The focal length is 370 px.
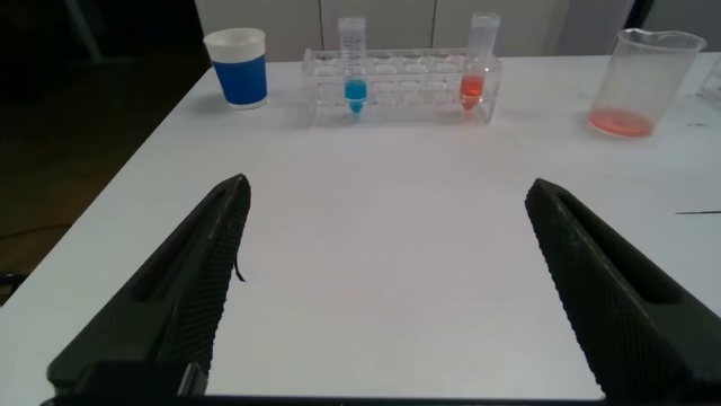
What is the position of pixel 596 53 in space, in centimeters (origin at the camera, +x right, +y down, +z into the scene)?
(80.7, -49.2, 119.8)

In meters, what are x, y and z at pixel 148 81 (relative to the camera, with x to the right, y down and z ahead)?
(-1.473, -0.859, 2.589)

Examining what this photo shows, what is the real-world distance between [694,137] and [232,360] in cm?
55.4

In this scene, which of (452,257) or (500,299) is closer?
(500,299)

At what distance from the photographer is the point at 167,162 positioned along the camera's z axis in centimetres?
41.3

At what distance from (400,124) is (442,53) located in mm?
106

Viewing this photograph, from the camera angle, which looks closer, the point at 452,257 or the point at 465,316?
the point at 465,316

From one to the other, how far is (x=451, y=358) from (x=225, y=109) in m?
0.434

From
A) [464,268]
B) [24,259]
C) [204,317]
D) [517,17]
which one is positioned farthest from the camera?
[24,259]

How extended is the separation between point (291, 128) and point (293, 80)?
6.10 inches

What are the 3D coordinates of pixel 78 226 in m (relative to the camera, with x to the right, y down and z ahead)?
(-0.257, 0.023, 0.336)

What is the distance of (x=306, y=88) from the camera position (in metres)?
0.447

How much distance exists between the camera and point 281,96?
21.28 inches

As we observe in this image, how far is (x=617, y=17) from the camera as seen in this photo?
1120 millimetres

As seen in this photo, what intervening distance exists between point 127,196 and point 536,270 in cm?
38.7

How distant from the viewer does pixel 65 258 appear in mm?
306

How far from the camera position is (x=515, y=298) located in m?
0.266

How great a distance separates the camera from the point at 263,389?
0.223 meters

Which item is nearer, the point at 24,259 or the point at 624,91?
the point at 624,91

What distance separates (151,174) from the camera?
396 millimetres

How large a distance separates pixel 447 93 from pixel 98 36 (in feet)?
11.609

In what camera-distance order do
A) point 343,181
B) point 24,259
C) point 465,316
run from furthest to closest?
point 24,259, point 343,181, point 465,316

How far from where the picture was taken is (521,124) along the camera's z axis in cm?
46.1
